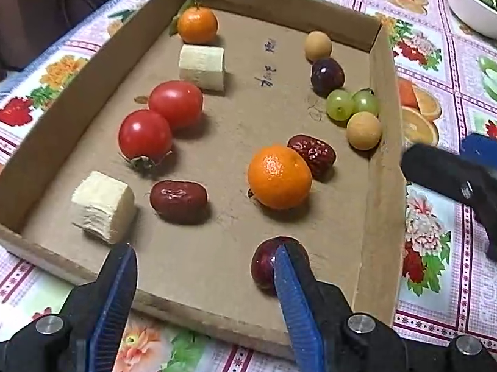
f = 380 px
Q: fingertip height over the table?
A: 6.0 cm.
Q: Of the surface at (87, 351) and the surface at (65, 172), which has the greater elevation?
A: The surface at (87, 351).
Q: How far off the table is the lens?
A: 18.3 cm.
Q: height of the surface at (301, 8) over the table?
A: 2.0 cm.
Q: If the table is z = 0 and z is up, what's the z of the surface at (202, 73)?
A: 1.7 cm.
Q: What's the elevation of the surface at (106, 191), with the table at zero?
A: 2.6 cm.
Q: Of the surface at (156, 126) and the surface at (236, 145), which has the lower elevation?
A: The surface at (236, 145).
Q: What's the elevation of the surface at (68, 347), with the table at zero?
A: 10.1 cm.
